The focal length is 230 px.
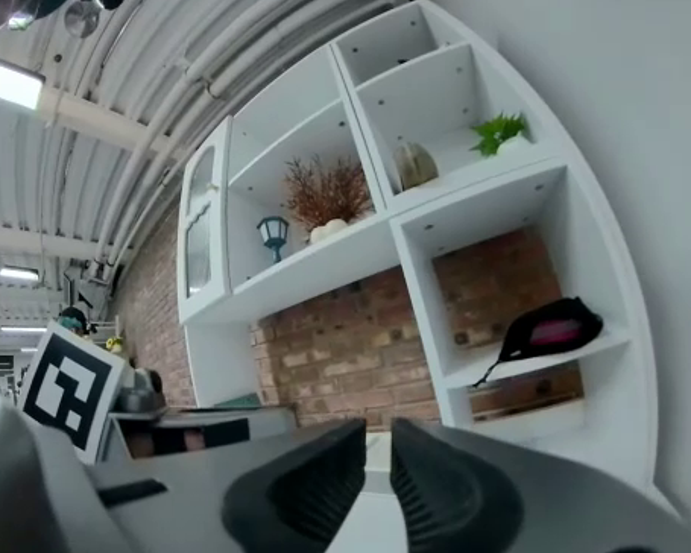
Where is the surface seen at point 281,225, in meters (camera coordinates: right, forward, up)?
(-0.164, 0.586, 0.131)

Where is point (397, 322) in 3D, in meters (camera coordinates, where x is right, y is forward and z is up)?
(0.145, 0.625, -0.131)

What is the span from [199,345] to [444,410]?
2.390 ft

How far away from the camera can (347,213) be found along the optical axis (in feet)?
1.74

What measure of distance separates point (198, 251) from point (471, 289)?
775mm

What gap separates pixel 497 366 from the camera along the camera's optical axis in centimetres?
23.1

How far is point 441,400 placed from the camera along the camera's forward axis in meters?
0.26

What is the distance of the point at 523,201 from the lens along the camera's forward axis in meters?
0.31

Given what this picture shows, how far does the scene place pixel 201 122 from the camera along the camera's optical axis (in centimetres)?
121.7

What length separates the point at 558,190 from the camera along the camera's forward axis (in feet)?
0.85

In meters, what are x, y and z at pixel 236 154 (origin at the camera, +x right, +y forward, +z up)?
(-0.357, 0.682, 0.394)

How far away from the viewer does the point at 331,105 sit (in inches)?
17.97

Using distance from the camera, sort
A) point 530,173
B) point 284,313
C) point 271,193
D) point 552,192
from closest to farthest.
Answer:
point 530,173
point 552,192
point 271,193
point 284,313

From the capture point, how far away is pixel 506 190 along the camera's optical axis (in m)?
0.28

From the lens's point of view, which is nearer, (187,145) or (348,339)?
(348,339)

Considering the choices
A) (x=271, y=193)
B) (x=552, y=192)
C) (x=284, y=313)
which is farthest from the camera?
(x=284, y=313)

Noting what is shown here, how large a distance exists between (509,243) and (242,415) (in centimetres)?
63.8

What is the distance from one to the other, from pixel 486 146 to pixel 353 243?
296 mm

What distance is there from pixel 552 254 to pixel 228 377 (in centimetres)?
96.2

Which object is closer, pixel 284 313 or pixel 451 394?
pixel 451 394

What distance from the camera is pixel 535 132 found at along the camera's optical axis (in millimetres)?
265

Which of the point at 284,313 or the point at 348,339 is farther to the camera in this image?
the point at 284,313

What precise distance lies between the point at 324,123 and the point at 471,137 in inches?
15.03
